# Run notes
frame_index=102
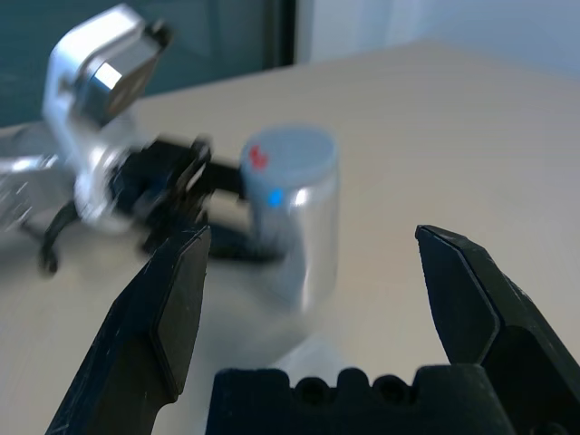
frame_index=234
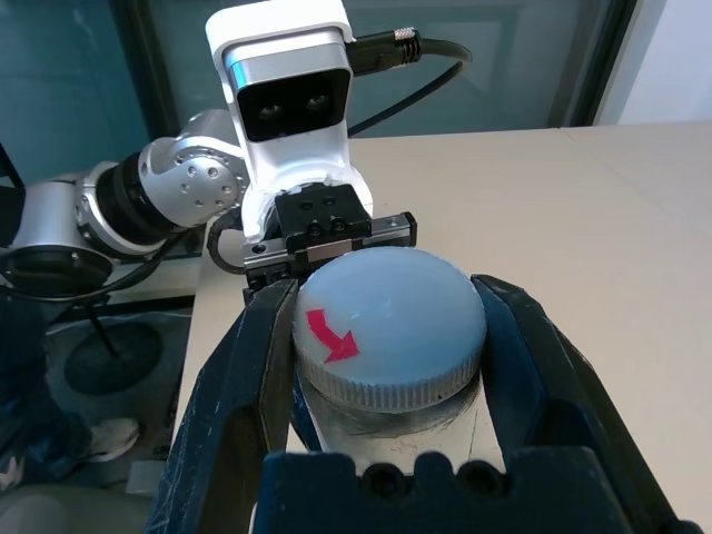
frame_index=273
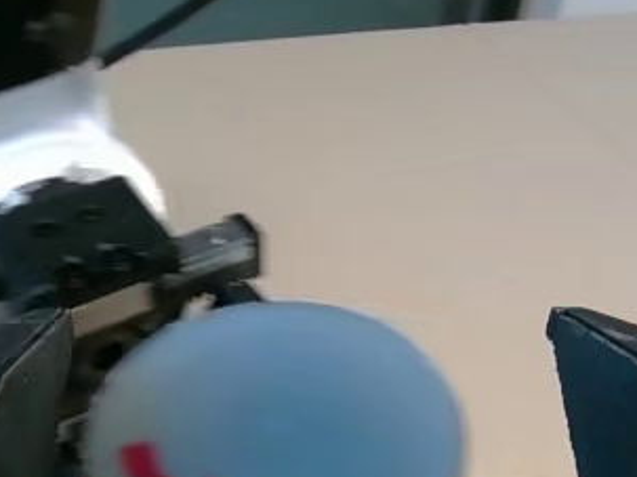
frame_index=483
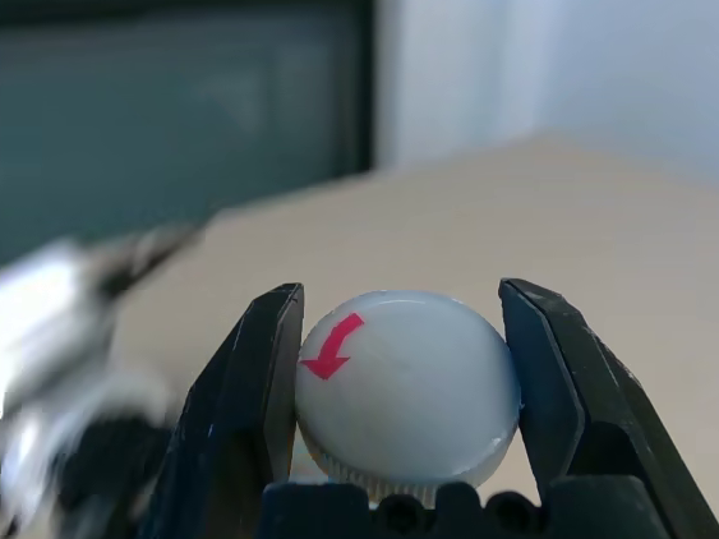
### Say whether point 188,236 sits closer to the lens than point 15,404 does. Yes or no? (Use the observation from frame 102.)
yes

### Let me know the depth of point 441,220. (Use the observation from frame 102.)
about 0.417 m

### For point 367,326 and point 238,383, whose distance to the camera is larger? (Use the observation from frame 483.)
point 367,326

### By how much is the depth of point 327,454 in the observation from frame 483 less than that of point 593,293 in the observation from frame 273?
0.420 m

